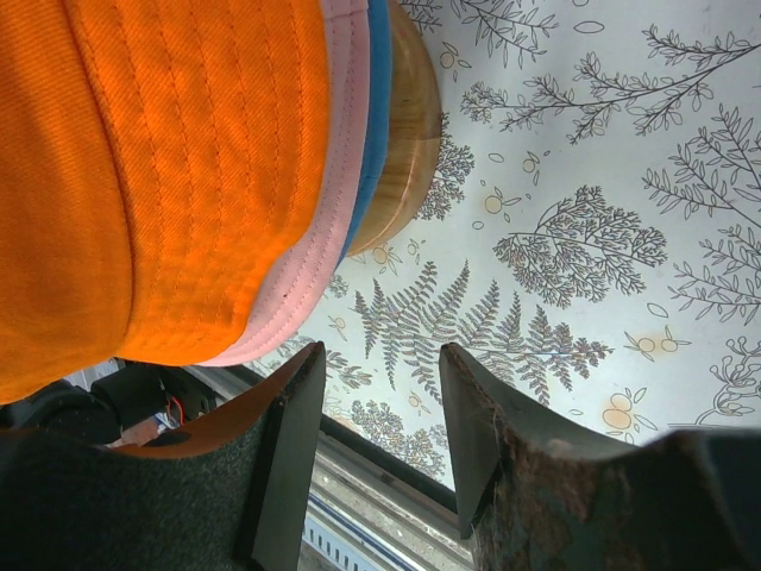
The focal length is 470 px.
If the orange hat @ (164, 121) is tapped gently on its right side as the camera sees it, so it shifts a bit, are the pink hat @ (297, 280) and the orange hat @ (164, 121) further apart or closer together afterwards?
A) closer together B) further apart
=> B)
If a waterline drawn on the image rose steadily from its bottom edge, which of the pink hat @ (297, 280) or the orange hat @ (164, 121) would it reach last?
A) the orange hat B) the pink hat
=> A)
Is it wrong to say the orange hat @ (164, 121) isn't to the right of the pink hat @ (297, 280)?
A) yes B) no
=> B)
